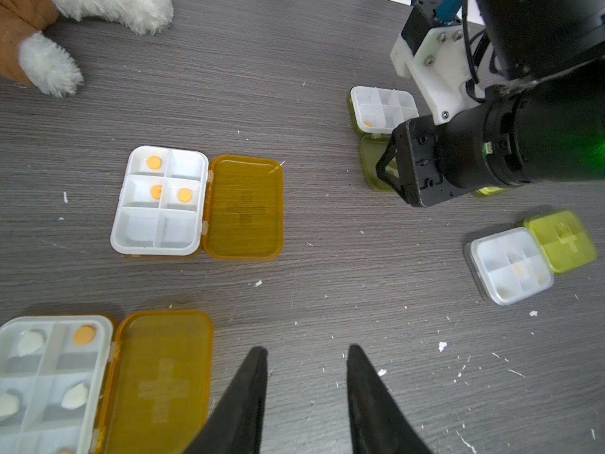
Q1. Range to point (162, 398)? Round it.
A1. The camera is 7 in from point (162, 398).

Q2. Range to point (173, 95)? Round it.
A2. The camera is 11 in from point (173, 95).

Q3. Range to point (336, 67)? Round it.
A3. The camera is 14 in from point (336, 67).

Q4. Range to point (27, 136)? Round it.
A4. The camera is 9 in from point (27, 136).

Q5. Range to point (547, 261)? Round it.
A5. The camera is 12 in from point (547, 261).

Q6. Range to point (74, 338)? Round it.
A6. The camera is 7 in from point (74, 338).

